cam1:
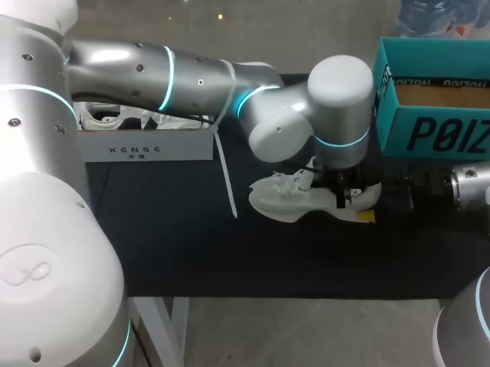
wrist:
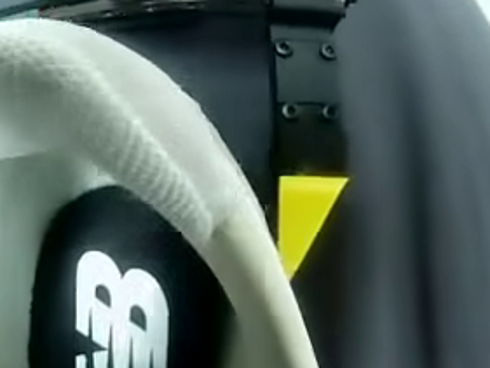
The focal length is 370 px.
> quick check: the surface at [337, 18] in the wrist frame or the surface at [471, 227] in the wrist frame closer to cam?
surface at [337, 18] in the wrist frame
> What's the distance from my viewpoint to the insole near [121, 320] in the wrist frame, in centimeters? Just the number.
10.4
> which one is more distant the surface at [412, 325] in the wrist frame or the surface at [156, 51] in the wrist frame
surface at [156, 51] in the wrist frame
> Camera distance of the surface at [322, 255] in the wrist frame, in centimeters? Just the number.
13.9
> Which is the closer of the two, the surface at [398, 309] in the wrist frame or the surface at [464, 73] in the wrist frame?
surface at [398, 309] in the wrist frame
